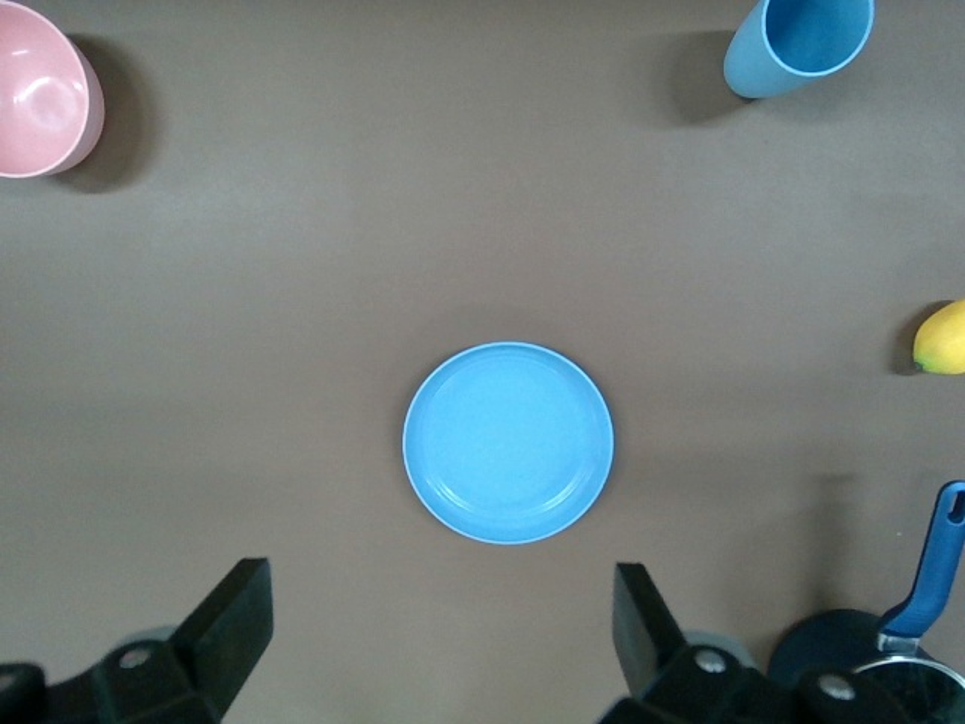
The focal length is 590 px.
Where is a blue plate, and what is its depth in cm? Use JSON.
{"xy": [507, 436], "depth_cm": 56.6}
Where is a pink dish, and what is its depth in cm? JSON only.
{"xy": [52, 98], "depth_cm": 51.7}
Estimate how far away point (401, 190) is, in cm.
53.3
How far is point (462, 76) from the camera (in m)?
0.516
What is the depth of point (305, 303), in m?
0.552
